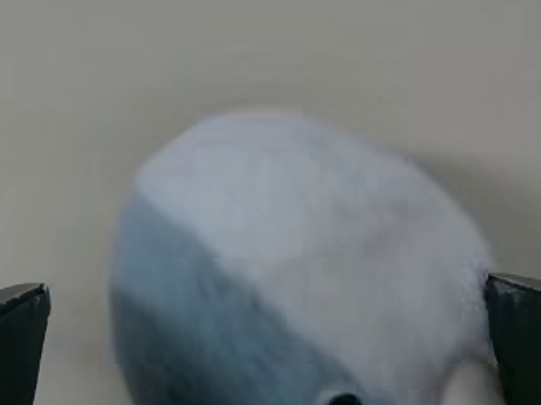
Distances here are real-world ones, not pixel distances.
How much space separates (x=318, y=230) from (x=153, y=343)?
3.0 centimetres

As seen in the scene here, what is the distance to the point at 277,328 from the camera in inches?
3.51

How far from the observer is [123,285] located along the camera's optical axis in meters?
0.10

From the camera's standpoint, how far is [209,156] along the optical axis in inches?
4.23

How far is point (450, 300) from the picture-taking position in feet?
0.33

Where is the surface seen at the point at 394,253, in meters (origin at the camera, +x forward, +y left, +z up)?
(0.099, -0.018, -0.008)

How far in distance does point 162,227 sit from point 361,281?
0.03m

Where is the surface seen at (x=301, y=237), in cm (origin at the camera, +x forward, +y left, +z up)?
(9.5, -0.4, -0.5)

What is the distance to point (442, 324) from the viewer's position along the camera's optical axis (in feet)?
0.32

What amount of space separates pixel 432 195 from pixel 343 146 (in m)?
0.02

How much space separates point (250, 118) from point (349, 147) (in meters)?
0.02

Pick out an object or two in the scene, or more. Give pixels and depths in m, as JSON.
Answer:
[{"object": "grey-and-white fluffy pompom charm", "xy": [306, 331], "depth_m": 0.089}]

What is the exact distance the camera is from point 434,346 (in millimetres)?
95

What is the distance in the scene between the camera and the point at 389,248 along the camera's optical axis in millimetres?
99

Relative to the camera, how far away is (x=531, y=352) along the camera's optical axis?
0.291 ft
